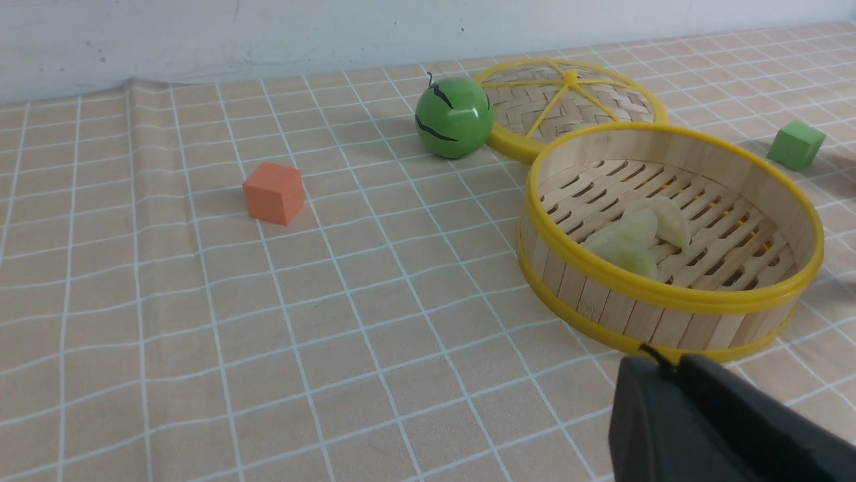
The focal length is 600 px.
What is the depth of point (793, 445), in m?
0.086
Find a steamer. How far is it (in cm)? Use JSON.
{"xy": [669, 295], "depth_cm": 38.6}
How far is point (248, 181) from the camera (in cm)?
49.7
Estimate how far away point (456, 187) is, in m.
0.573
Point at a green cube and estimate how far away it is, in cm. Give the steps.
Pixel: (796, 145)
Opposite edges: (775, 135), (816, 155)
Apparent size = √((816 - 775)² + (155 - 135)²) = 46 px
Actual size ≈ 4.7 cm
Depth = focal length × actual size / apparent size = 600 × 4.7 / 46 = 61.3 cm
